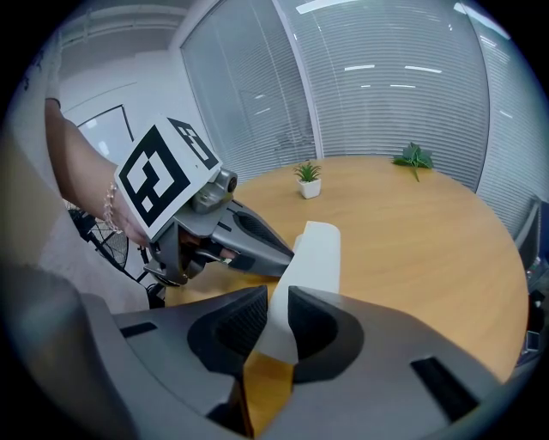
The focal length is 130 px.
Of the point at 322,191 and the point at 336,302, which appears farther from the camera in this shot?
the point at 322,191

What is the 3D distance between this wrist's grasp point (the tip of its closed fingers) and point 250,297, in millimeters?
23

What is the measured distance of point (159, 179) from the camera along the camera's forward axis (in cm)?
6.4

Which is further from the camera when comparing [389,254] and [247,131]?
[247,131]

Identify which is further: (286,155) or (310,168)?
(286,155)

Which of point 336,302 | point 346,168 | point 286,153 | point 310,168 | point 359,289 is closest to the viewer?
point 336,302

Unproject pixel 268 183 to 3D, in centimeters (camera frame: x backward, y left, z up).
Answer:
(-55.5, 3.1, 17.0)

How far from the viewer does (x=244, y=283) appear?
0.615ft

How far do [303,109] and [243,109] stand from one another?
1.814 feet

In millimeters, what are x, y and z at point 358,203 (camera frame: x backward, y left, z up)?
(-279, -197, 45)

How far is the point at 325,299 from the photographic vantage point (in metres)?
0.07

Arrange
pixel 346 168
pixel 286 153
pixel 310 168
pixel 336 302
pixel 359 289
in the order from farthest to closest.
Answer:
pixel 286 153, pixel 346 168, pixel 310 168, pixel 359 289, pixel 336 302

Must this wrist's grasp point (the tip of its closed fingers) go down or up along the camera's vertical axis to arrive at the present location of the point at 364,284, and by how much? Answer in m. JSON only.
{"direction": "down", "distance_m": 0.027}

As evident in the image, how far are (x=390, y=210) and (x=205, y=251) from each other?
34.1 centimetres

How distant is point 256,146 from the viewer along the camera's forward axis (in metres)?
1.06

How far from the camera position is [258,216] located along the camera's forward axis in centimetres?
18.3

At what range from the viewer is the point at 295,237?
0.792ft

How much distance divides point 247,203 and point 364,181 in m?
0.40

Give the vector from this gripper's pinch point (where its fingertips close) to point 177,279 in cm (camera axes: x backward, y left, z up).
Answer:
(0.0, 9.2, -0.5)

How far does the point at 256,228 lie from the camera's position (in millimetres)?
169

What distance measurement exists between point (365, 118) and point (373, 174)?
1.569 ft

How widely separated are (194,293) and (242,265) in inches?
5.92

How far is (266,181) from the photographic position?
58.9 cm

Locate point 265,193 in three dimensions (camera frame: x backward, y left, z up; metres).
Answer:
(-0.464, 0.038, 0.103)

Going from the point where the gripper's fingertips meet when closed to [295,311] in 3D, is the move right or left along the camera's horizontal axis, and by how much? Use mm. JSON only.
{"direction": "right", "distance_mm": 22}

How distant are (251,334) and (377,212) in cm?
30.2

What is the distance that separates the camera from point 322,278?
0.453ft
